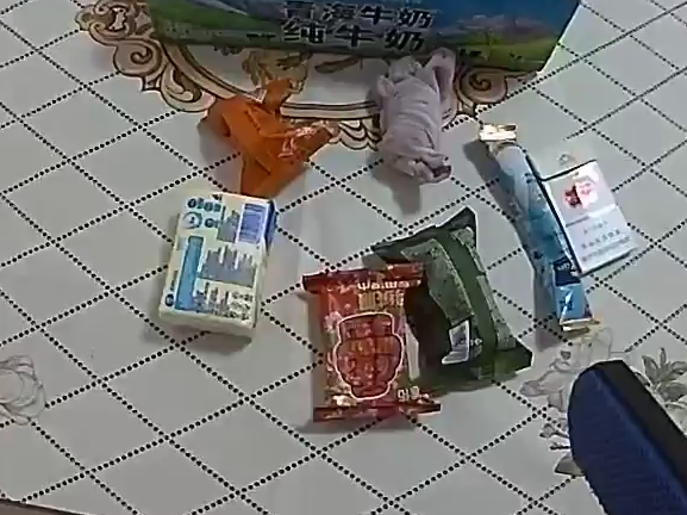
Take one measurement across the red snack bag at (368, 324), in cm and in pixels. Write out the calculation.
True size ≈ 10.0 cm
Endpoints: (364, 270), (376, 415)
Size in the image = sqrt((376 - 364)^2 + (415 - 270)^2) = 145 px
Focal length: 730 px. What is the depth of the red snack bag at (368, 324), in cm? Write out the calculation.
Depth = focal length * true size / size in the image = 730 * 10.0 / 145 = 50.3 cm
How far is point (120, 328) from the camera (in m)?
0.509
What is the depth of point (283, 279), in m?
0.523
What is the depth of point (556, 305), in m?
0.486
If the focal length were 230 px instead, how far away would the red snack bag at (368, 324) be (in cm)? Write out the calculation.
Depth = focal length * true size / size in the image = 230 * 10.0 / 145 = 15.9 cm
